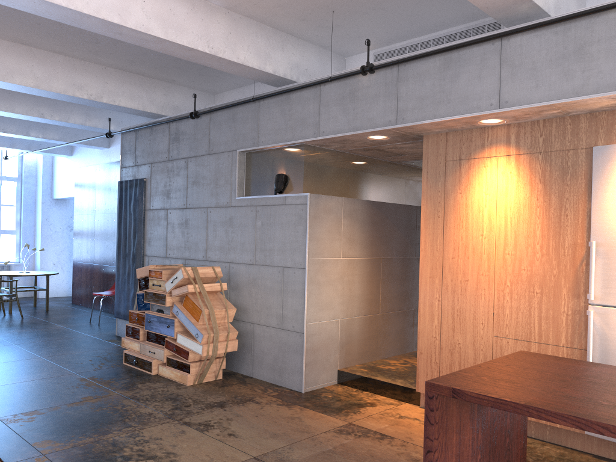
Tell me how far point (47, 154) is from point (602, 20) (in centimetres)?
1217

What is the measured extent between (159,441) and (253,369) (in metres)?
2.07

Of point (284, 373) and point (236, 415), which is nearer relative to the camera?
point (236, 415)

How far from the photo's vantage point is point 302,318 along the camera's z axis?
5.74 m

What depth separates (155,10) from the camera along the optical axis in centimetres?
485

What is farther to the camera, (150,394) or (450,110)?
(150,394)

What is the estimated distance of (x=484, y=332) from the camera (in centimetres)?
483

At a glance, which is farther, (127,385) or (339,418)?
(127,385)

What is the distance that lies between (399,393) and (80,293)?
9.22 m

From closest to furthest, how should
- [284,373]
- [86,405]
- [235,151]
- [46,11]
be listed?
[46,11], [86,405], [284,373], [235,151]

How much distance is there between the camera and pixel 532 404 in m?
2.31

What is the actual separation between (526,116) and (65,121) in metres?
7.44

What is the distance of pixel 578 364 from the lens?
10.2 feet

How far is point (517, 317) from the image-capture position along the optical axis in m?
4.62

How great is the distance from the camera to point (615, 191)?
406 cm

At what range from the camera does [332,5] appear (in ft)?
17.3

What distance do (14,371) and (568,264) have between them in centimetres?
613

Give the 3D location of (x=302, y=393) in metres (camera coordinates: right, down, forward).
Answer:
(-0.30, 1.61, 5.68)

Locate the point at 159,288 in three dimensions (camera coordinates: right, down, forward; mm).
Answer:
(-2024, 542, 6309)

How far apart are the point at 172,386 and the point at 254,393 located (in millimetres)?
934

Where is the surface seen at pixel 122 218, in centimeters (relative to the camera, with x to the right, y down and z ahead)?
(-334, -38, 853)

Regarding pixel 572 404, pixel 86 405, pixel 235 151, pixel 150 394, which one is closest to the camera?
pixel 572 404

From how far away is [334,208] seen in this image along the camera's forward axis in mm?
6010
